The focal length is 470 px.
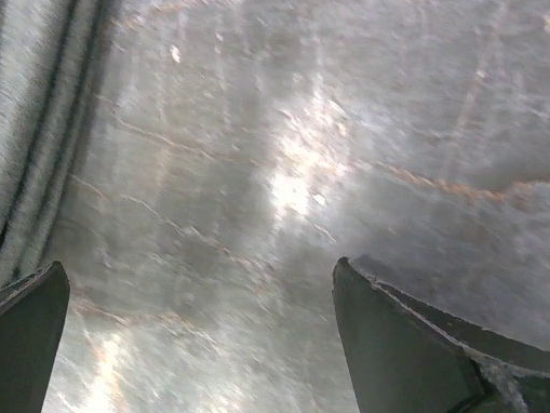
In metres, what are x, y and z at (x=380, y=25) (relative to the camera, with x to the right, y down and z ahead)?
(0.031, -0.054, 0.147)

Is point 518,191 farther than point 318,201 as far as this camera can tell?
No

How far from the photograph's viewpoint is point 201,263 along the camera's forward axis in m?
0.183

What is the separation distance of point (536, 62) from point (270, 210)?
86mm

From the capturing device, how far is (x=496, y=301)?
0.459 ft

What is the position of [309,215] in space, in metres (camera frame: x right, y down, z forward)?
(0.011, 0.003, 0.162)

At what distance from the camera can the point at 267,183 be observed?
16.7cm

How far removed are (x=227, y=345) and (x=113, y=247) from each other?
69 millimetres

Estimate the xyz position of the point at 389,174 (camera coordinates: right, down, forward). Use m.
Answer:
(0.034, -0.010, 0.149)

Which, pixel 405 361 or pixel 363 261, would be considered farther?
pixel 363 261

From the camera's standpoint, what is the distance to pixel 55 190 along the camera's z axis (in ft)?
0.699

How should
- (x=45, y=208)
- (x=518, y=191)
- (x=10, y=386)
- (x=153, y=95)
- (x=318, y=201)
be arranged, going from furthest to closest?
(x=45, y=208), (x=153, y=95), (x=318, y=201), (x=518, y=191), (x=10, y=386)

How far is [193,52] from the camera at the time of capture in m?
0.176

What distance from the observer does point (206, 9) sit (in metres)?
0.172

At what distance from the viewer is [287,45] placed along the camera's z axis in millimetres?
160

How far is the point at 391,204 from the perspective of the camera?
15.0 centimetres

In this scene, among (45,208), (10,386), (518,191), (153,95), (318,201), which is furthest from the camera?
(45,208)

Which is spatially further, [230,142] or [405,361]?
[230,142]

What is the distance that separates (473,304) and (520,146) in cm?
4.5

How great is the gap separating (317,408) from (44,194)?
0.510 ft

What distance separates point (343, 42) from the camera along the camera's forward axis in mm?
152

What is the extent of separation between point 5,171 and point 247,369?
5.92 inches

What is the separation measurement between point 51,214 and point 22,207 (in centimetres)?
1.5
